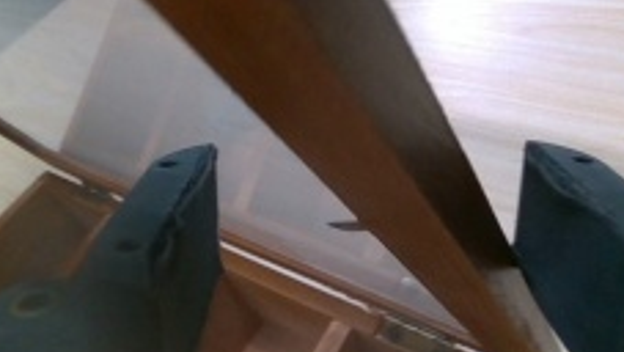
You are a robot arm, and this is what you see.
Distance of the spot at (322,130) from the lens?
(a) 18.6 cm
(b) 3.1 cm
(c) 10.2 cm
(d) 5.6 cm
(d) 5.6 cm
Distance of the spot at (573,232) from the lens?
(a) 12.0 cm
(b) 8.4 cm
(b) 8.4 cm
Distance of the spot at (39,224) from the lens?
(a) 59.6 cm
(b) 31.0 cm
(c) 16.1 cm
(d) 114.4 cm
(b) 31.0 cm
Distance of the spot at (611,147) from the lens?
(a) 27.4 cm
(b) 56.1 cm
(a) 27.4 cm
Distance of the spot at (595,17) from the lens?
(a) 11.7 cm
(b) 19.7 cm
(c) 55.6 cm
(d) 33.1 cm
(d) 33.1 cm
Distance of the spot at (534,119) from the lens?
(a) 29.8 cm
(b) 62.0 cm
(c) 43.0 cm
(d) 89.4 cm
(a) 29.8 cm
